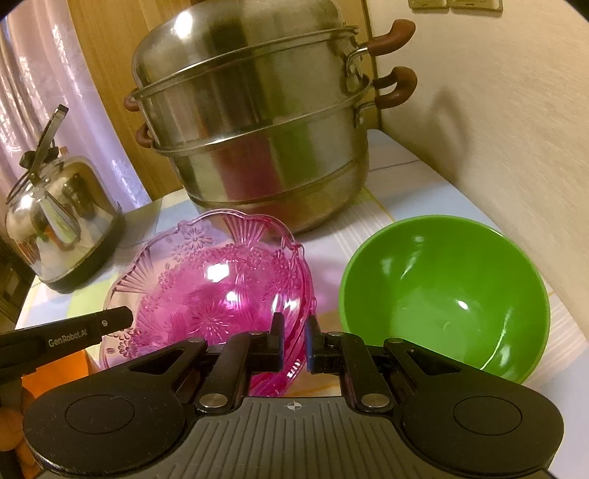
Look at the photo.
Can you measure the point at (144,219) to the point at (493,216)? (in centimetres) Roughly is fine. 57cm
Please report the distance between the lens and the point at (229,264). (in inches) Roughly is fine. 9in
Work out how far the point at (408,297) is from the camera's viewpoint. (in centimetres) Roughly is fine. 22cm
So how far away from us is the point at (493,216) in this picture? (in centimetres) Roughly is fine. 28cm
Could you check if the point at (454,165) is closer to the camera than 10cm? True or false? false
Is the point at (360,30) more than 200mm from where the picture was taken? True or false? true
